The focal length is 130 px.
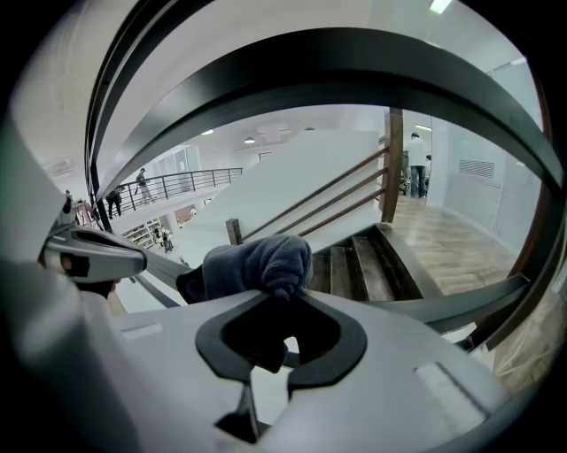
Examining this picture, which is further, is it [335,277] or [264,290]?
[335,277]

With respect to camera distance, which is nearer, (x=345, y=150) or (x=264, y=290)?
(x=264, y=290)

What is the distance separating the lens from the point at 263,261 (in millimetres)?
110

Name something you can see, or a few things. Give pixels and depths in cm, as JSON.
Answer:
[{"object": "cloth", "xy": [256, 264], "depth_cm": 11.1}]

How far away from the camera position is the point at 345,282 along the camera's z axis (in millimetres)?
982

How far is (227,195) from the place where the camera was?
1.84 m

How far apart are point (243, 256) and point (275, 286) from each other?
4.1cm

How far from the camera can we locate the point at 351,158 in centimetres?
121.8

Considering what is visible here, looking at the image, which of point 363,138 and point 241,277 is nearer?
point 241,277

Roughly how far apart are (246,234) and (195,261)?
1.91 metres

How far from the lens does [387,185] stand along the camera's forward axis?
44.67 inches

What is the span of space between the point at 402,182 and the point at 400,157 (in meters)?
2.85

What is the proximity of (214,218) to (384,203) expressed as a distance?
92.90 inches

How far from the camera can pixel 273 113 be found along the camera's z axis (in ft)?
15.75

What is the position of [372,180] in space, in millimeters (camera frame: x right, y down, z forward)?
(906, -443, 1227)

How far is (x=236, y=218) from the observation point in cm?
192.1

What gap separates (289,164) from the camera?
4.695ft

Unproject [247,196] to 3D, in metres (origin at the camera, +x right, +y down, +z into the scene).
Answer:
(-0.508, -0.354, 1.739)
